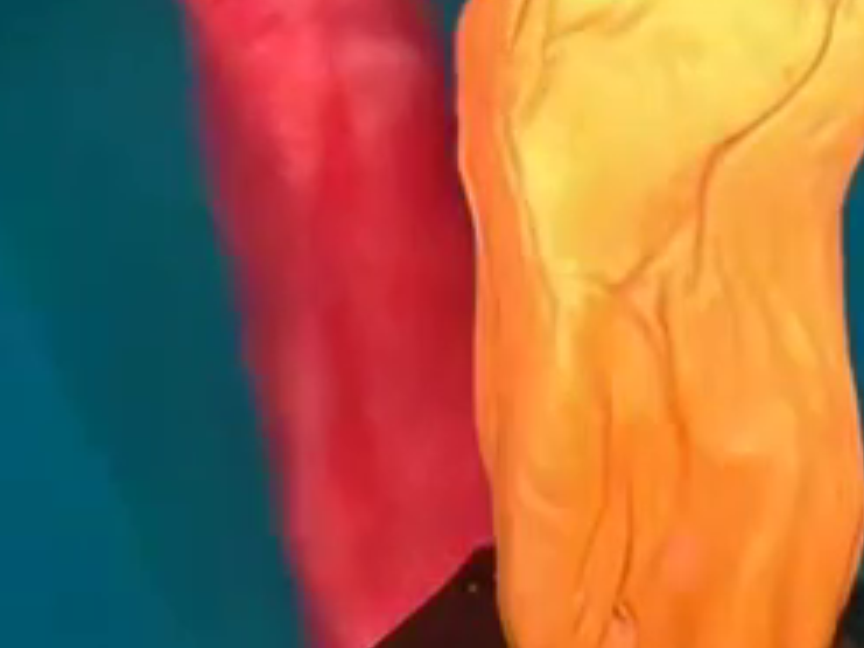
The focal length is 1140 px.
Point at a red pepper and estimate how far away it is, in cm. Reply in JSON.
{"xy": [316, 47], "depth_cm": 13.3}
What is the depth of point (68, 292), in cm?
16.6
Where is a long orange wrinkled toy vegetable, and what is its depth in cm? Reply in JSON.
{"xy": [683, 19], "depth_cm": 8.0}
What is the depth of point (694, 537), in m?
0.081
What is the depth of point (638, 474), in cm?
8.2
